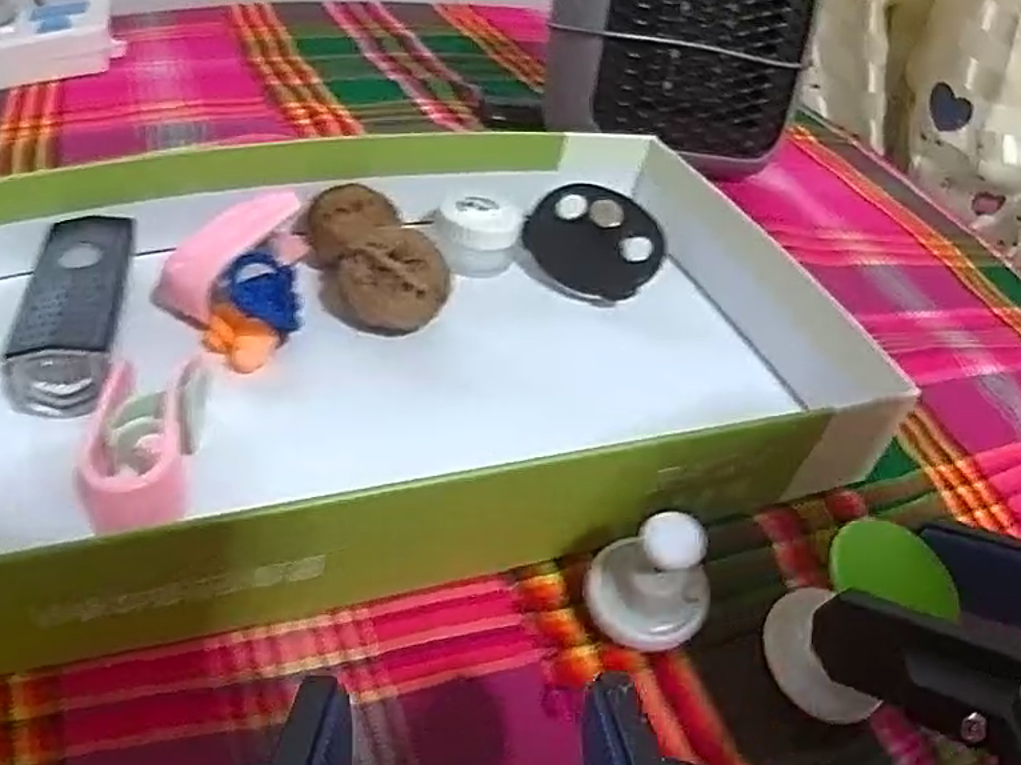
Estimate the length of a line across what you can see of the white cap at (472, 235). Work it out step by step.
Physical span: about 2.6 cm
Opposite edges: (433, 227), (516, 244)
Span in pixels = sqrt((516 - 433)^2 + (244 - 227)^2) = 85 px
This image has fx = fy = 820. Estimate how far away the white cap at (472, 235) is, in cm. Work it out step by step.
Distance = focal length * physical span / span in pixels = 820 * 2.6 / 85 = 25.1 cm
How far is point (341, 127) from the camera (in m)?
0.320
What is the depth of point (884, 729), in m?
0.163
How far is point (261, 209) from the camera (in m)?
0.218
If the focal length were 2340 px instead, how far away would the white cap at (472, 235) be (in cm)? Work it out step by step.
Distance = focal length * physical span / span in pixels = 2340 * 2.6 / 85 = 71.6 cm
